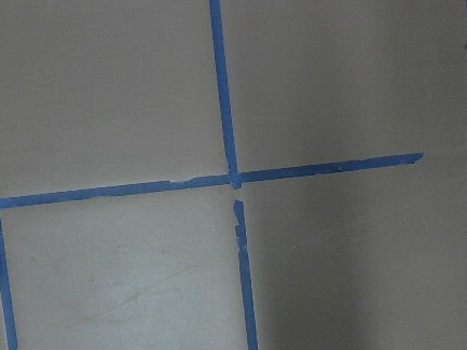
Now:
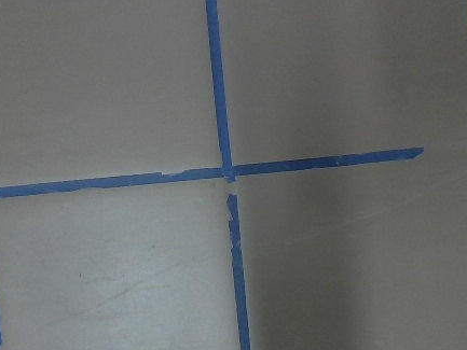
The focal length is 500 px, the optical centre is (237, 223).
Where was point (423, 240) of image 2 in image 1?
[424, 243]
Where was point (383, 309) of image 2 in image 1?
[387, 310]
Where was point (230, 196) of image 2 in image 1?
[236, 202]
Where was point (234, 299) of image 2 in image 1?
[242, 302]
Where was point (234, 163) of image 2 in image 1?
[240, 170]
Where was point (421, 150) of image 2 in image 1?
[420, 155]
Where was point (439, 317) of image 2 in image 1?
[442, 317]
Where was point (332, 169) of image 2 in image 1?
[335, 175]
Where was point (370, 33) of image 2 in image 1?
[369, 44]
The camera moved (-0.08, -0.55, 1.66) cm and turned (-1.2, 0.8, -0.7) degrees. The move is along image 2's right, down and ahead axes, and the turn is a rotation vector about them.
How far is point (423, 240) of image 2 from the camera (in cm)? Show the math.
Same point in image 1: (424, 243)
Lens distortion: small
Corrected for the turn = (424, 243) rotated by (1.2, -0.8, 0.7) degrees = (416, 235)
Disparity in x = 416 - 423 = -7 px, too small to triangulate
Depth ~ 48.3 cm
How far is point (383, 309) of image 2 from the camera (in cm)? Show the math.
Same point in image 1: (387, 310)
Lens distortion: small
Corrected for the turn = (387, 310) rotated by (1.2, -0.8, 0.7) degrees = (378, 301)
Disparity in y = 301 - 309 = -8 px, too small to triangulate
Depth ~ 49.0 cm
